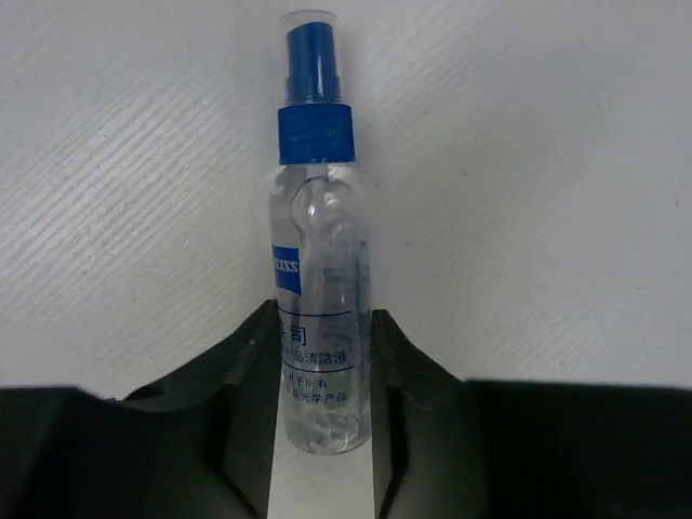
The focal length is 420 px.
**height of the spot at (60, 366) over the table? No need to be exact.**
around 0 centimeters

